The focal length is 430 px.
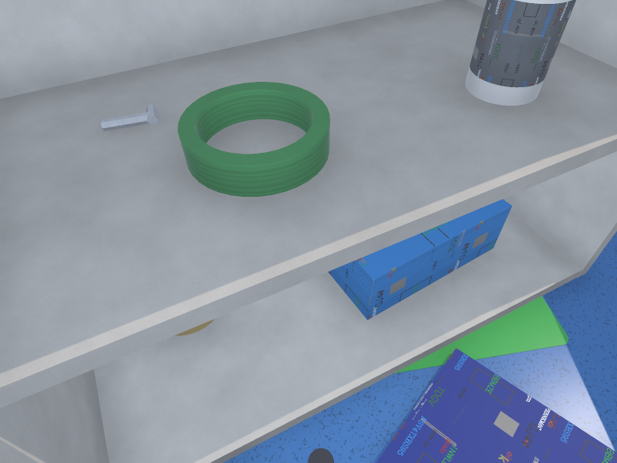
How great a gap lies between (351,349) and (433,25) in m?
0.331

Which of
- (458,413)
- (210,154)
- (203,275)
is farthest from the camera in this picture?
(458,413)

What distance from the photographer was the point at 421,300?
440mm

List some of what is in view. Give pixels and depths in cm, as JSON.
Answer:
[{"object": "hex key", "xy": [131, 119], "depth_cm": 31.1}]

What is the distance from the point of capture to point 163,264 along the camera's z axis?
0.225m

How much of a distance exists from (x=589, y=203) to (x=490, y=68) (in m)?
0.209

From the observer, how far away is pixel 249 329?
421 mm

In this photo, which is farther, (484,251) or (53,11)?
(484,251)

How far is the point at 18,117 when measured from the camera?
327 millimetres

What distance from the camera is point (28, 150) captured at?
298 mm

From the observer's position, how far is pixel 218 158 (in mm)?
247

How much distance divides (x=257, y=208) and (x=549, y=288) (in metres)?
0.358

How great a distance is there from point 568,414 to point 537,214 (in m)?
0.218

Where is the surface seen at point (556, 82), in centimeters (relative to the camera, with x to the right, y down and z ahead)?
(20.2, -12.1, 34.8)

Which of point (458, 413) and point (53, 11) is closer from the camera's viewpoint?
point (53, 11)

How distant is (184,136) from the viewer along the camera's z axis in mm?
263

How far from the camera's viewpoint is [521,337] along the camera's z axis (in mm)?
424

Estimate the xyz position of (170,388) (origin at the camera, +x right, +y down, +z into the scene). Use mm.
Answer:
(-123, 140, 381)
